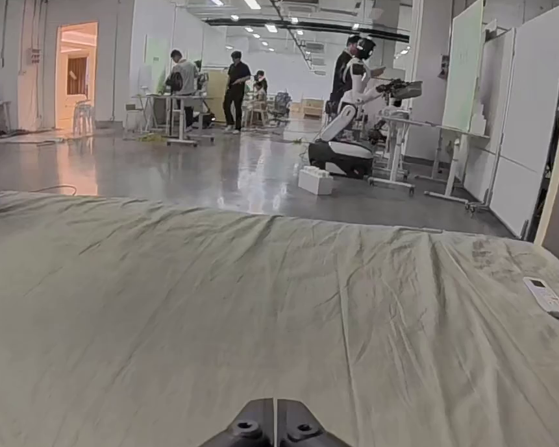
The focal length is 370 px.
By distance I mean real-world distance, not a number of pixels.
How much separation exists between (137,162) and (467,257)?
13.013 ft

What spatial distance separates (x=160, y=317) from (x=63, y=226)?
0.445 meters

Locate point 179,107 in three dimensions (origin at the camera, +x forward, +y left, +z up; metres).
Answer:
(5.600, 1.591, 1.873)

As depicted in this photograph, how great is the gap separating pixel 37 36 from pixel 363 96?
6517 mm

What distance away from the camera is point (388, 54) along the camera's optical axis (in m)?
6.106

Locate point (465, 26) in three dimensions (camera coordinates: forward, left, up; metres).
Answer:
(3.406, -2.055, 2.211)

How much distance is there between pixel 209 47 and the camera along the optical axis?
21.471ft

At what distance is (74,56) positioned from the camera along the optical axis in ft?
20.062

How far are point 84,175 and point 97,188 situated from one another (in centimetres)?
53.9

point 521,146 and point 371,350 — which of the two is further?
point 521,146

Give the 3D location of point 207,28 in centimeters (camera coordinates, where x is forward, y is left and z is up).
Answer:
(646.2, 138.2, 380.4)

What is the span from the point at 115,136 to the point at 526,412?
21.228 ft

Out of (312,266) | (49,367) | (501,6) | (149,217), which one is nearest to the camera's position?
(49,367)

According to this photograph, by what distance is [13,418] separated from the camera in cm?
26.2

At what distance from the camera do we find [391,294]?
582 millimetres

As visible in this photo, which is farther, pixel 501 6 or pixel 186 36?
pixel 186 36

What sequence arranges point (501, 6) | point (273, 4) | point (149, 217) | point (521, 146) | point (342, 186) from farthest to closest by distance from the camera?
point (273, 4)
point (501, 6)
point (342, 186)
point (521, 146)
point (149, 217)

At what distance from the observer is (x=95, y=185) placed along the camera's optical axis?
314.0 centimetres

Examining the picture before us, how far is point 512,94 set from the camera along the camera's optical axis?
104.74 inches

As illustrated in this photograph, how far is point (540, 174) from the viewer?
210.1cm

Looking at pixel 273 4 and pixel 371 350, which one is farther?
pixel 273 4

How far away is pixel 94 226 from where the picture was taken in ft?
2.484

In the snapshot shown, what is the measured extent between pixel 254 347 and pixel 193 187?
292.1cm
